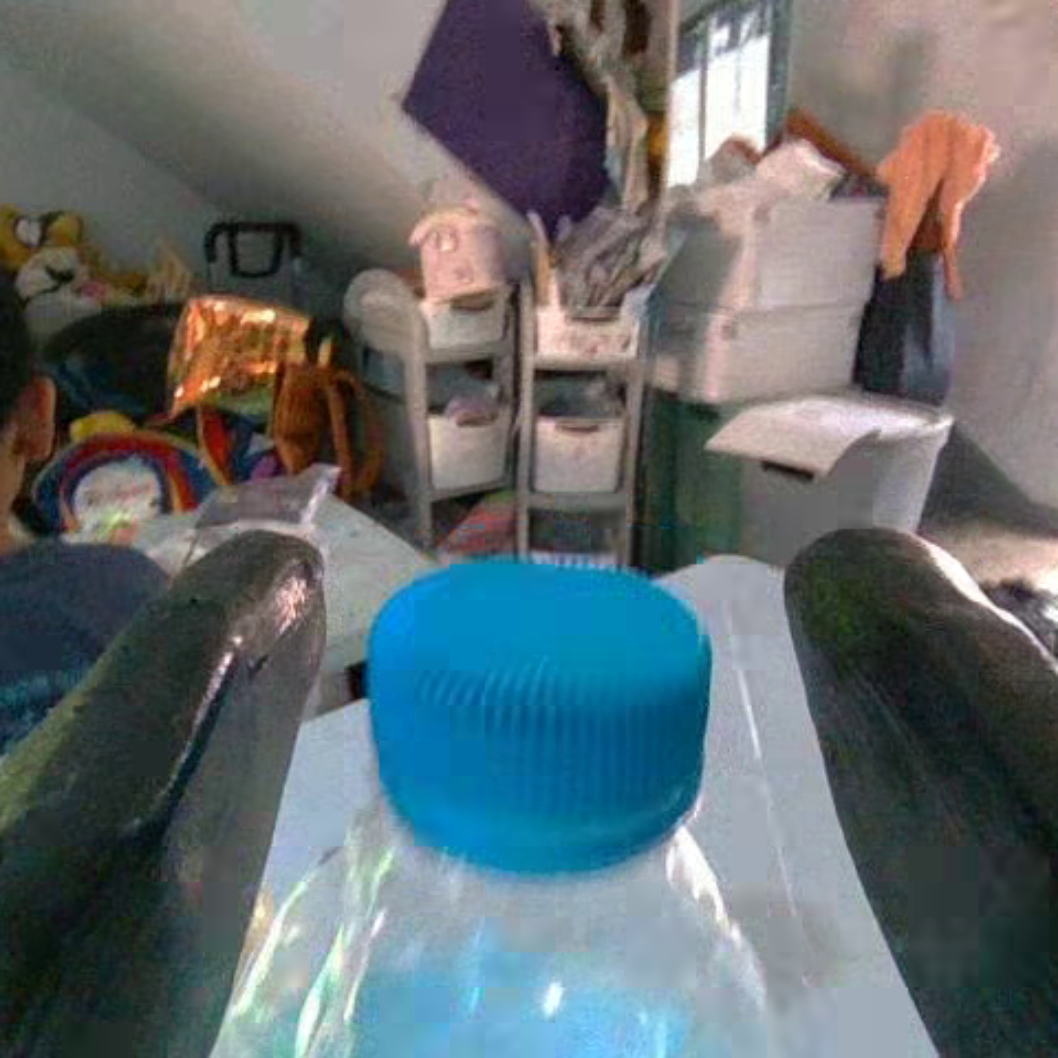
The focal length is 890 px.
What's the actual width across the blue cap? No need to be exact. 29mm
